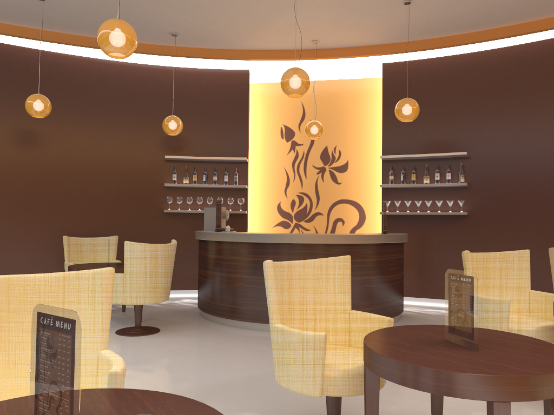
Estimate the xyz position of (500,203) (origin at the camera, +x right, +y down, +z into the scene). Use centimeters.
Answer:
(320, -6, 687)

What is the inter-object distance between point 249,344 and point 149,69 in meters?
5.09

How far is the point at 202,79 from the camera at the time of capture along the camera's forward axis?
26.3 feet

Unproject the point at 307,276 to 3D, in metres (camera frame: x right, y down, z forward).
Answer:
(0.19, 0.44, 3.02)

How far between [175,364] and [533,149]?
5.55 meters

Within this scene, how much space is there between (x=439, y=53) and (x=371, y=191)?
247 cm

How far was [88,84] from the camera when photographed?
754 cm

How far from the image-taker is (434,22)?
6.60 m

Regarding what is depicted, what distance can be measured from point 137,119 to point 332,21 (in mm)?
3447

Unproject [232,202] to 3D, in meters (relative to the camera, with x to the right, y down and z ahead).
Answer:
(-0.73, -0.08, 7.83)

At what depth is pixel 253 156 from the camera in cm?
881

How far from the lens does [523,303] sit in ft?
13.3

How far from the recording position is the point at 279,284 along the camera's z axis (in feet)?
9.31

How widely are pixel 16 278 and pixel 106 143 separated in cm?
595

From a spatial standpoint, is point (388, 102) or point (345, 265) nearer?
point (345, 265)

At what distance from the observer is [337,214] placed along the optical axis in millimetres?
8478

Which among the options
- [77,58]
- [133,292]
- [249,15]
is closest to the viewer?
[133,292]

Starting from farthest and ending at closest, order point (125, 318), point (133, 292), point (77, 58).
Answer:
point (77, 58) > point (125, 318) > point (133, 292)

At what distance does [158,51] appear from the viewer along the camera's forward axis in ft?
24.7

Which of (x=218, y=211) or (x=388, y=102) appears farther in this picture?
(x=388, y=102)

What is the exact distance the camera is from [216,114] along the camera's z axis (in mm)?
8038

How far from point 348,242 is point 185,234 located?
11.3 ft
